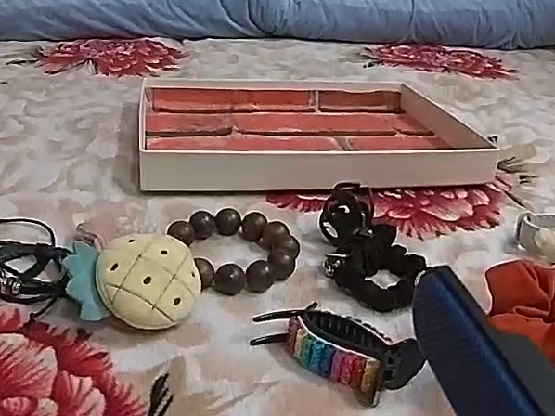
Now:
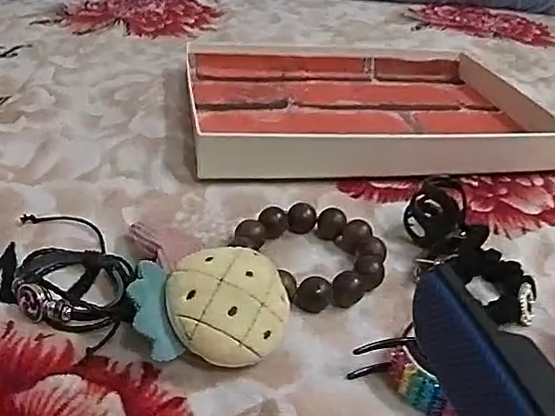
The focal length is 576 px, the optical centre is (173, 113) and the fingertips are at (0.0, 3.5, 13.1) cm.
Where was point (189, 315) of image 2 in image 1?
[112, 283]
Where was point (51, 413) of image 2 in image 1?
out of view
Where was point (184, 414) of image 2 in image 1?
[105, 364]
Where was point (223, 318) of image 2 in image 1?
[139, 285]
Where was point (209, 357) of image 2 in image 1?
[129, 320]
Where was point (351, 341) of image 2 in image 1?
[255, 315]
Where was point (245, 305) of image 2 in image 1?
[158, 275]
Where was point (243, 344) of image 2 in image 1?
[156, 308]
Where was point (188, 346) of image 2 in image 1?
[112, 310]
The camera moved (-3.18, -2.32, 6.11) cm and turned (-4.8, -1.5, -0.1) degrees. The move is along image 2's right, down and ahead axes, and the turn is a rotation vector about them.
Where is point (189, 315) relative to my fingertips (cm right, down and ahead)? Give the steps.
In image 1: (112, 283)
Lens distortion: small
With the camera's turn undone = (112, 283) rotated by (4.8, 1.5, 0.1) degrees = (128, 231)
Shift in y = 231 − 315 = -84 px
Pixels from centre = 231 − 113 = 118 px
Depth = (focal length × move down − pixels from centre × move ahead) ÷ shift = (576 × (-2.32) − 118 × 6.11) ÷ (-84) = (-1336.32 − 720.98) ÷ (-84) = -2057.3 ÷ (-84) = 24.5 cm
Right of the camera ≈ 0.7 cm
Down from the camera ≈ 9.0 cm
Offset = (right, down, depth) − fingertips = (0.7, 9.0, 24.5) − (0.0, 3.5, 13.1) = (0.7, 5.5, 11.4) cm
Between the fingers? no
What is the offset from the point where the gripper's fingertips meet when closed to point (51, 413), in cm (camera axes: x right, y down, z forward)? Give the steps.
In image 1: out of view, so can't triangulate
Estimated depth ≈ 21.7 cm
Right of the camera ≈ -5.2 cm
Down from the camera ≈ 12.8 cm
Offset = (right, down, depth) − fingertips = (-5.2, 12.8, 21.7) − (0.0, 3.5, 13.1) = (-5.2, 9.3, 8.6) cm
Between the fingers? no
